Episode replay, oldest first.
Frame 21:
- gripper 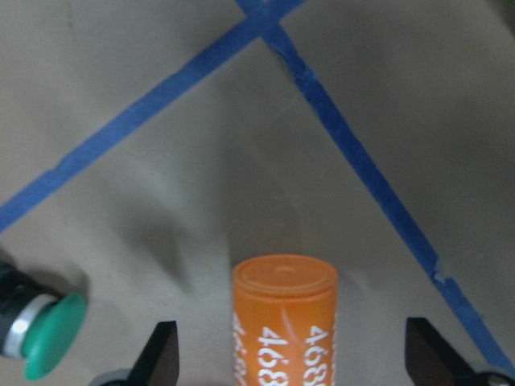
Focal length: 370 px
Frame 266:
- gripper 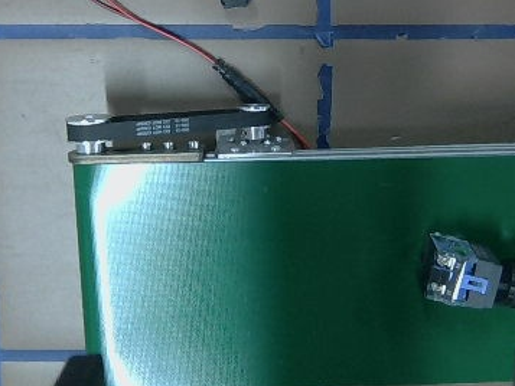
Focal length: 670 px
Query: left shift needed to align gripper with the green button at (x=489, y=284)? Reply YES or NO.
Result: NO
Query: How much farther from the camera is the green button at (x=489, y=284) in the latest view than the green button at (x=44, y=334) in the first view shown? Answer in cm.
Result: 24 cm
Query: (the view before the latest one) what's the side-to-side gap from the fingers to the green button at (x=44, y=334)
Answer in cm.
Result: Left by 10 cm
